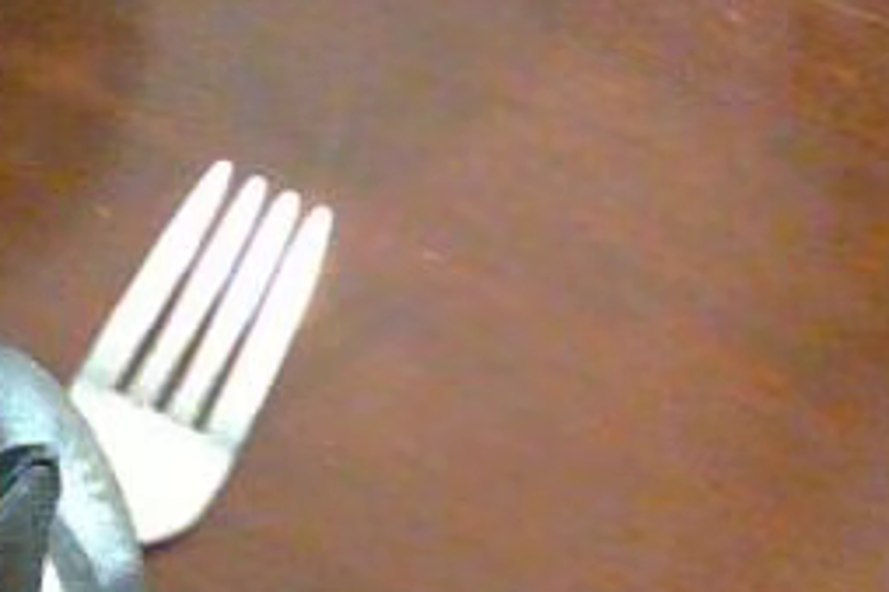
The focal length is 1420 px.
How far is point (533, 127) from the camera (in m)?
0.237
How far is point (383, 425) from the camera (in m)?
0.190
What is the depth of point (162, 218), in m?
0.204
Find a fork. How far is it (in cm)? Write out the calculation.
Location: (187, 355)
Opposite edges: (115, 315), (268, 392)
Apparent size = √((268 − 115)² + (392 − 315)²) = 171 px
True size ≈ 2.3 cm
Depth = focal length × true size / apparent size = 1420 × 2.3 / 171 = 19.1 cm
